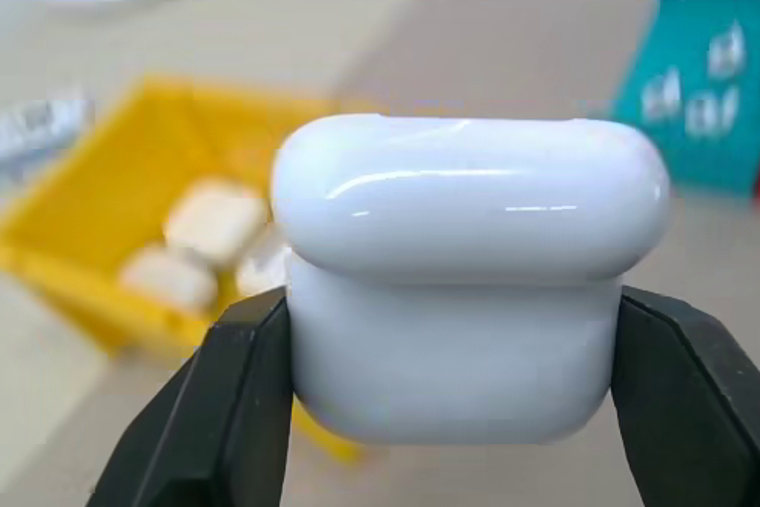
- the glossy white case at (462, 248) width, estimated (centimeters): 4.7
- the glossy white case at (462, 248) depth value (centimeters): 7.5
